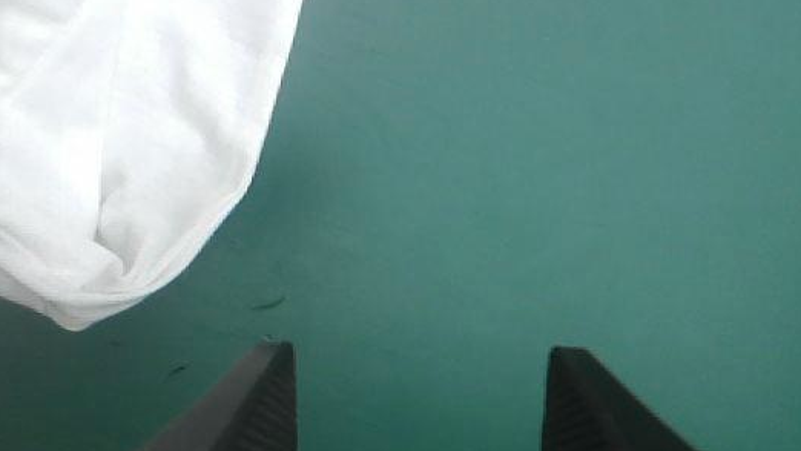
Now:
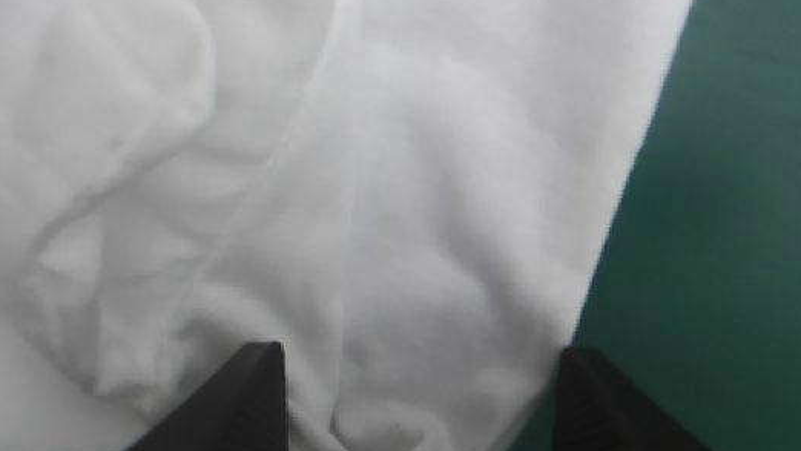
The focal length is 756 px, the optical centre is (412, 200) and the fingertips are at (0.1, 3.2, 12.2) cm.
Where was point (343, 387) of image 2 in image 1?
[106, 198]
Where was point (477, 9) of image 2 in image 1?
out of view
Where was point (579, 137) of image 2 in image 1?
[255, 45]
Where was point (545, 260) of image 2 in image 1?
[238, 116]
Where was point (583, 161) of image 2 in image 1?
[258, 59]
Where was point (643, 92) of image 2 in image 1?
[291, 20]
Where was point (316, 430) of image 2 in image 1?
[85, 229]
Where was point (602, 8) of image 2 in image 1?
out of view
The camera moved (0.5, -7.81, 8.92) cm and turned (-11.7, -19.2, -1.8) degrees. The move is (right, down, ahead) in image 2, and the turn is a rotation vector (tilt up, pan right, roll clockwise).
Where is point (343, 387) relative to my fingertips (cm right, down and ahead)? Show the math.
In image 1: (106, 198)
Lens distortion: small
Corrected for the turn = (106, 198) rotated by (11.7, 19.2, 1.8) degrees = (374, 41)
Disparity in y = 41 - 387 = -346 px
Pixels from centre = 41 - 200 = -159 px
Depth = (focal length · move down - pixels from centre · move ahead) / disparity = (756 · (-7.81) - (-159) · 8.92) / (-346) = (-5904.36 - (-1418.28)) / (-346) = -4486.08 / (-346) = 13.0 cm
Right of the camera = (x - centre x) · depth / focal length = (343 - 412) · 13.0 / 756 = -1.2 cm
Down from the camera = (y - centre y) · depth / focal length = (387 - 200) · 13.0 / 756 = 3.2 cm
From the fingertips = (right, down, depth) - fingertips = (-1.2, 3.2, 13.0) - (0.1, 3.2, 12.2) = (-1.3, 0.0, 0.8) cm
If I closed now, would that point be between the fingertips? maybe
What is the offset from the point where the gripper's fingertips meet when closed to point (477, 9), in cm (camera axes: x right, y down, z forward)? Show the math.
In image 1: out of view, so can't triangulate
Estimated depth ≈ 11.0 cm
Right of the camera = (x - centre x) · depth / focal length = (477 - 412) · 11.0 / 756 = 0.9 cm
Down from the camera = (y - centre y) · depth / focal length = (9 - 200) · 11.0 / 756 = -2.8 cm
From the fingertips = (right, down, depth) - fingertips = (0.9, -2.8, 11.0) - (0.1, 3.2, 12.2) = (0.8, -6.0, -1.2) cm
If I closed now, would that point be between the fingertips? no
